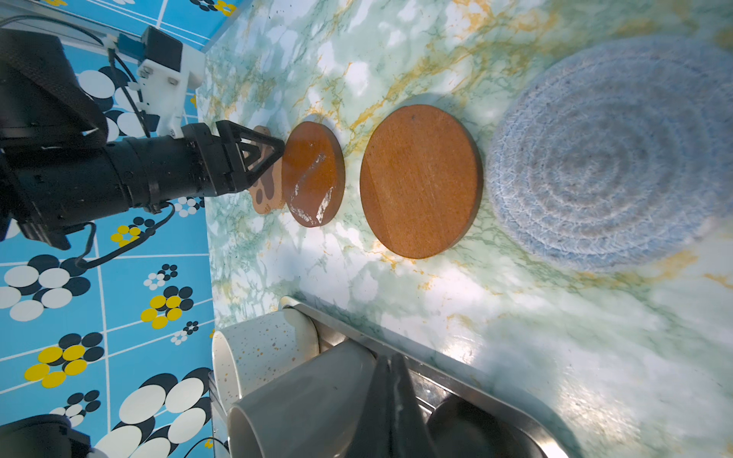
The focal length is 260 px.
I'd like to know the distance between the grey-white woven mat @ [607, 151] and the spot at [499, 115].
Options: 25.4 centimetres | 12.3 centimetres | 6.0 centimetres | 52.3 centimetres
6.0 centimetres
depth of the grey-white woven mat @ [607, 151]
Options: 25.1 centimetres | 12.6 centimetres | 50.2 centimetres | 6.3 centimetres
12.6 centimetres
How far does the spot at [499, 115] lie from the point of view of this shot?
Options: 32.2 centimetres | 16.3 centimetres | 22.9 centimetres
16.3 centimetres
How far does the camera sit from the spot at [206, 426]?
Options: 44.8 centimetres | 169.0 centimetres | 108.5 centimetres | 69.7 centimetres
69.7 centimetres
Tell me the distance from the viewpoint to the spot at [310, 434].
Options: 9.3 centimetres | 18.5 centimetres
18.5 centimetres
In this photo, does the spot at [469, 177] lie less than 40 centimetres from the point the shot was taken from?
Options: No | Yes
Yes
